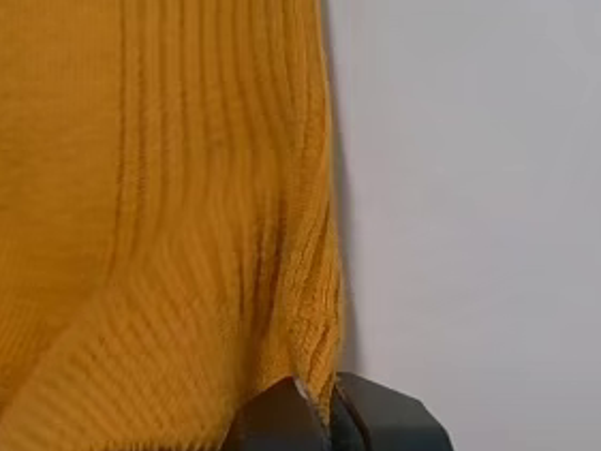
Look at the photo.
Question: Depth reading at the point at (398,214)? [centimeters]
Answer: 11.8cm.

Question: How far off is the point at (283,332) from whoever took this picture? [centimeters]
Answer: 10.1cm.

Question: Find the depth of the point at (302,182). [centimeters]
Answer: 11.5cm.

